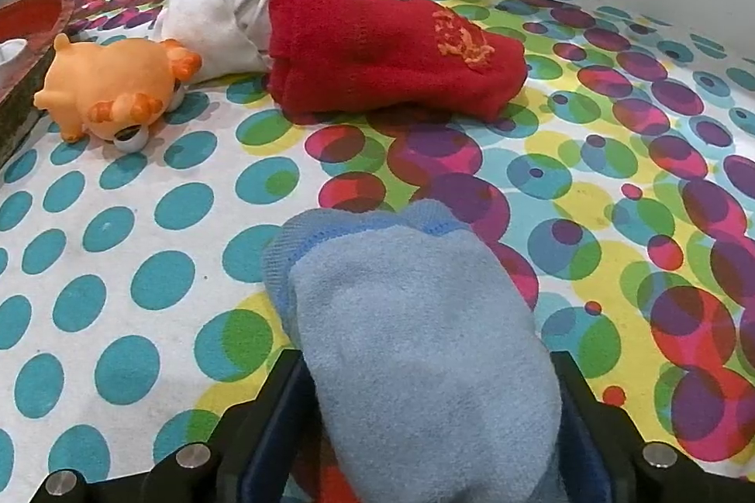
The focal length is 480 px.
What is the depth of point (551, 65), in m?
0.221
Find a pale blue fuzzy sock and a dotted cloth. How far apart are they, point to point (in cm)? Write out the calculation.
Pale blue fuzzy sock: pixel (411, 329), depth ≈ 9.4 cm
Dotted cloth: pixel (751, 273), depth ≈ 14.4 cm
Gap in the image plane ≈ 12.1 cm
Depth gap = 14.4 - 9.4 = 5.0 cm
Straight-line distance = sqrt(gap in the image plane^2 + depth gap^2) = sqrt(12.1^2 + 5.0^2) = 13.1 cm
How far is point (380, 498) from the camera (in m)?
0.077
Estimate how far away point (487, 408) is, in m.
0.083
